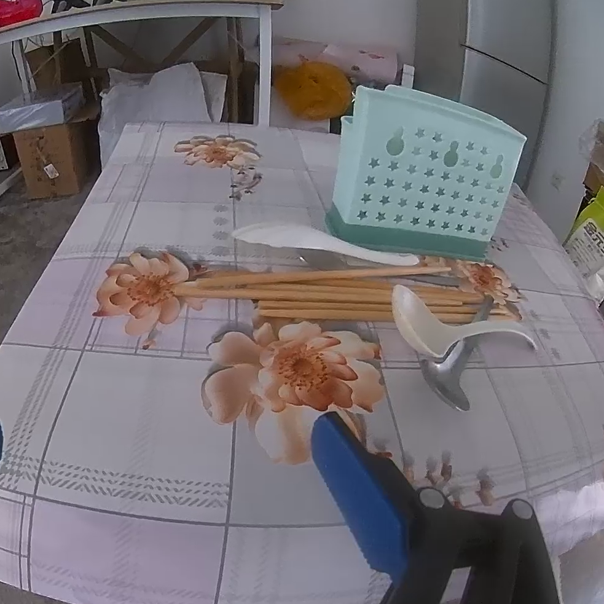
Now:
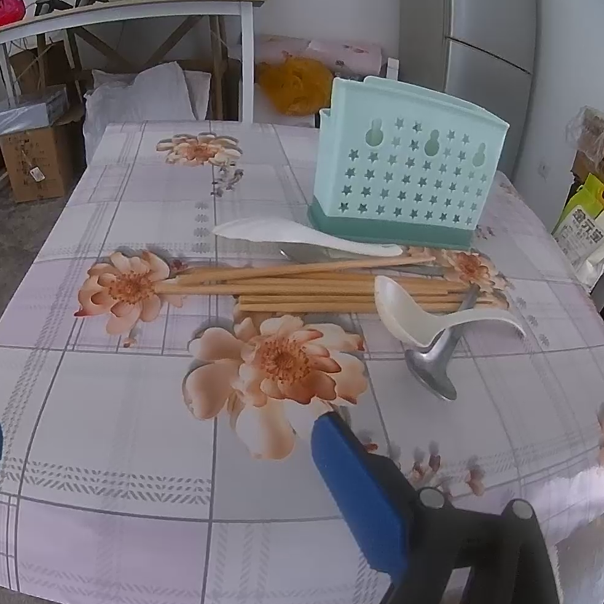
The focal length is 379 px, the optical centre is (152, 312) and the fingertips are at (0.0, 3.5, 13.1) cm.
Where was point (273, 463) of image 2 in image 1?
[290, 468]
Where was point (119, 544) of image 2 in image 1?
[135, 546]
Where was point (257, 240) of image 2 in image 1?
[277, 245]
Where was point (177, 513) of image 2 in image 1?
[194, 516]
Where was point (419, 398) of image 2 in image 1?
[434, 408]
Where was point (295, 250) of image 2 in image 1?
[314, 256]
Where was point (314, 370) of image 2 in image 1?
[332, 377]
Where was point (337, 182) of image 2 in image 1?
[356, 189]
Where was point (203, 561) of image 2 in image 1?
[218, 565]
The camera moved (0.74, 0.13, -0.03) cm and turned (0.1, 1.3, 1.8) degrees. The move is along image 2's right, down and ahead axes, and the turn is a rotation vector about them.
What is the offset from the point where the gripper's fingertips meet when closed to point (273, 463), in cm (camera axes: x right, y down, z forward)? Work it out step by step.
Match in image 1: (290, 468)
Lens distortion: too large to triangulate
Depth ≈ 17.1 cm
Right of the camera ≈ 6.0 cm
Down from the camera ≈ 7.5 cm
Offset = (right, down, depth) - fingertips = (6.0, 7.5, 17.1) - (0.0, 3.5, 13.1) = (6.0, 4.0, 4.0) cm
Would closing now pinch that exact spot? no
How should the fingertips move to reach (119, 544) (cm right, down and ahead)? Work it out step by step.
Match in image 1: (135, 546)
Lens distortion: too large to triangulate
Depth ≈ 15.3 cm
Right of the camera ≈ -1.6 cm
Down from the camera ≈ 10.9 cm
Offset = (right, down, depth) - fingertips = (-1.6, 10.9, 15.3) - (0.0, 3.5, 13.1) = (-1.6, 7.4, 2.2) cm
Would closing now pinch that exact spot? no
